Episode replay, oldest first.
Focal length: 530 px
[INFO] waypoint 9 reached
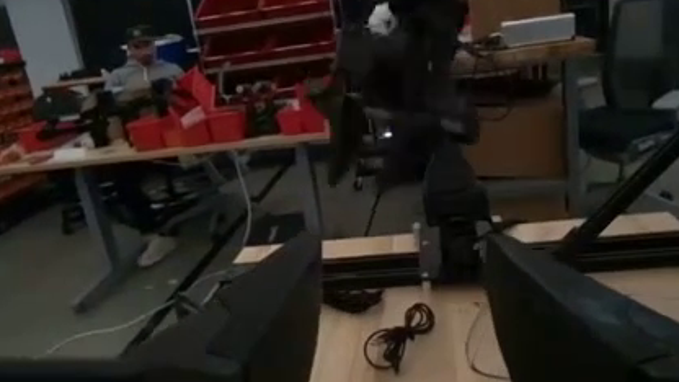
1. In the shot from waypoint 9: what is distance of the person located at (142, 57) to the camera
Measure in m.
3.50 m
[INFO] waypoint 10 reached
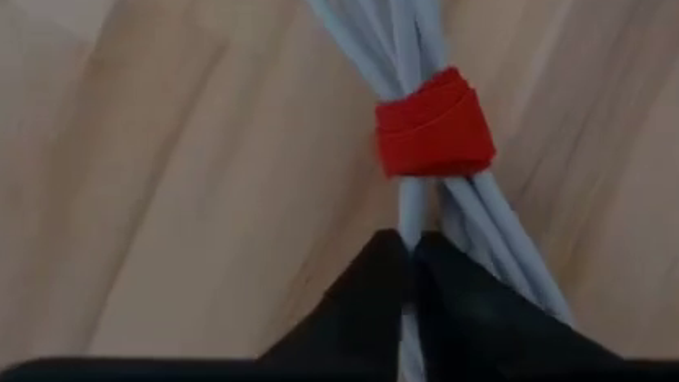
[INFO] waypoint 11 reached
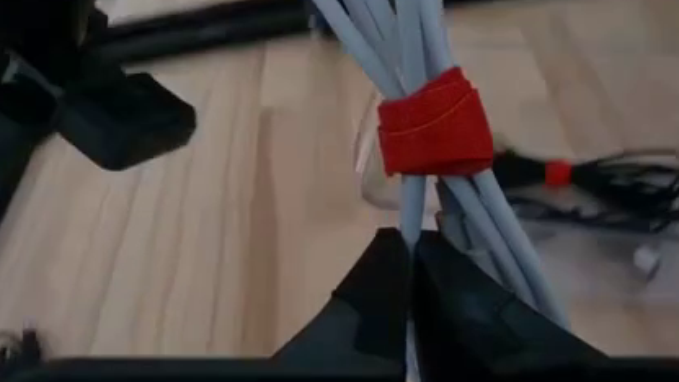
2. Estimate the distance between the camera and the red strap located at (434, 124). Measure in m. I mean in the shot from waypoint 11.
0.10 m
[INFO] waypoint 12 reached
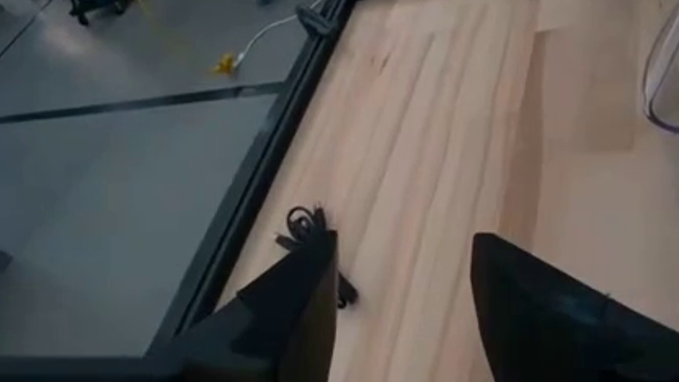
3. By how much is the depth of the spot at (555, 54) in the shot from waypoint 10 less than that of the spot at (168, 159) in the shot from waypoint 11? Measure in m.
0.41 m
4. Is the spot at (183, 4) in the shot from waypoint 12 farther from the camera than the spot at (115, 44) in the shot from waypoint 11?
yes
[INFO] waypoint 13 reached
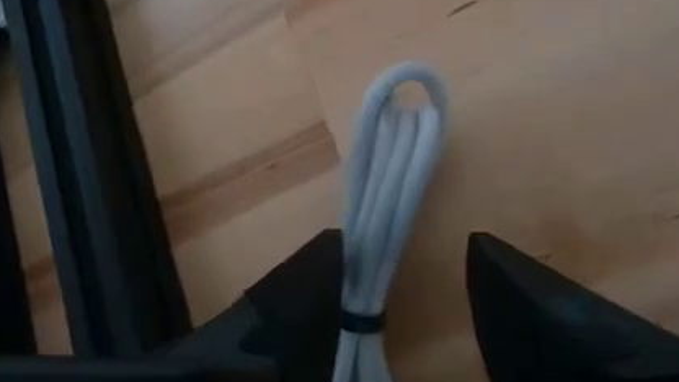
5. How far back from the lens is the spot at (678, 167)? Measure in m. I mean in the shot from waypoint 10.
0.11 m
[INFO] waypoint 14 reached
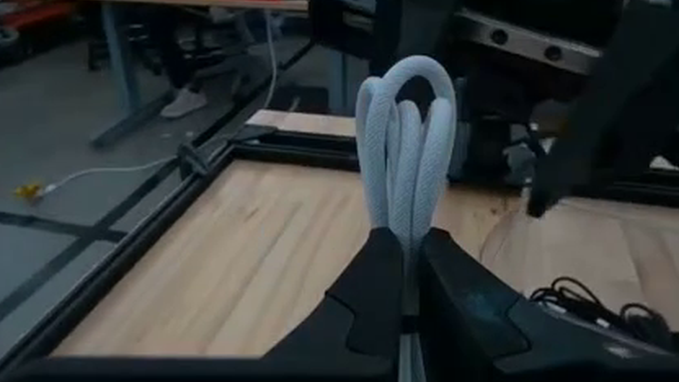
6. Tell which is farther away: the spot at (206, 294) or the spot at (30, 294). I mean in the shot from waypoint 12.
the spot at (30, 294)
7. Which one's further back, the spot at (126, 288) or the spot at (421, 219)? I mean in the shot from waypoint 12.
the spot at (126, 288)
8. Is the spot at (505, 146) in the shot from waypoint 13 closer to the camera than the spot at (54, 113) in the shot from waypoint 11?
yes
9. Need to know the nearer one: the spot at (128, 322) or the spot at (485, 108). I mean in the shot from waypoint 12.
the spot at (485, 108)
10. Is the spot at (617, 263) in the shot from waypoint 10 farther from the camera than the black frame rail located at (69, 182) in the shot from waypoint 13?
no
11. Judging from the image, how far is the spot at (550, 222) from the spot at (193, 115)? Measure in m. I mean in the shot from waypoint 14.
2.74 m
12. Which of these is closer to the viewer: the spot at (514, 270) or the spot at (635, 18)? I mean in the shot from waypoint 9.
the spot at (514, 270)
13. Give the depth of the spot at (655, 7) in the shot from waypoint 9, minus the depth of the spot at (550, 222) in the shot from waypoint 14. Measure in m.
1.85 m
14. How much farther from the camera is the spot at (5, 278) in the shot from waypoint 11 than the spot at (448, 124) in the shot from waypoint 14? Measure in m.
0.36 m
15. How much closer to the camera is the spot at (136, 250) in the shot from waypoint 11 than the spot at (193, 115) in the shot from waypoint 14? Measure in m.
2.64 m
